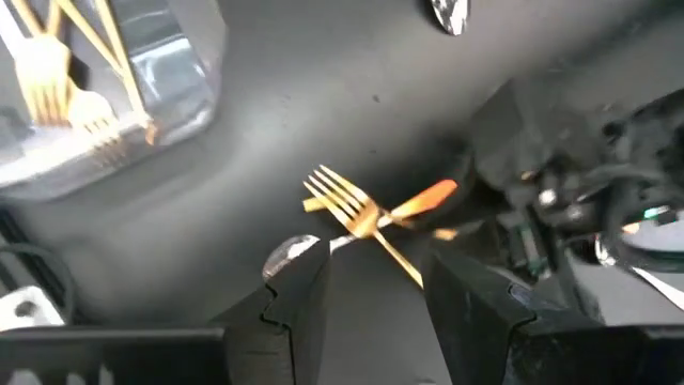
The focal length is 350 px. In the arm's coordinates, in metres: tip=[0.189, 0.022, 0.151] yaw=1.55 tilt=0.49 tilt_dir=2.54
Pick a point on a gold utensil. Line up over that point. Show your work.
Gold utensil: at (44, 55)
Spot straight below the gripper: (299, 233)
Gap right in the image ≈ -0.163 m
Gap up in the image ≈ 0.114 m
Image right, in the arm's axes = (cos(yaw), sin(yaw)) = (cos(1.55), sin(1.55)) = (0.021, 1.000)
Image up, in the arm's axes = (-sin(yaw), cos(yaw)) = (-1.000, 0.021)
Move = gap right × image right + gap up × image up = -0.163 × (0.021, 1.000) + 0.114 × (-1.000, 0.021) = (-0.117, -0.161) m
Goal = tip + move = (0.189, 0.022) + (-0.117, -0.161) = (0.072, -0.139) m
Length of the move = √((-0.117)² + (-0.161)²) = 0.199 m
Already lined up (within 0.02 m)? 0.199 ≥ 0.02, so no
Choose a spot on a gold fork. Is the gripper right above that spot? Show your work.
Gold fork: at (355, 209)
Spot straight below the gripper: (299, 233)
Gap right in the image ≈ 0.043 m
Gap up in the image ≈ 0.019 m
Image right, in the arm's axes = (cos(yaw), sin(yaw)) = (cos(1.55), sin(1.55)) = (0.021, 1.000)
Image up, in the arm's axes = (-sin(yaw), cos(yaw)) = (-1.000, 0.021)
Move = gap right × image right + gap up × image up = 0.043 × (0.021, 1.000) + 0.019 × (-1.000, 0.021) = (-0.018, 0.043) m
Goal = tip + move = (0.189, 0.022) + (-0.018, 0.043) = (0.171, 0.065) m
Length of the move = √((-0.018)² + 0.043²) = 0.047 m
Lined up (within 0.02 m)? 0.047 ≥ 0.02, so no
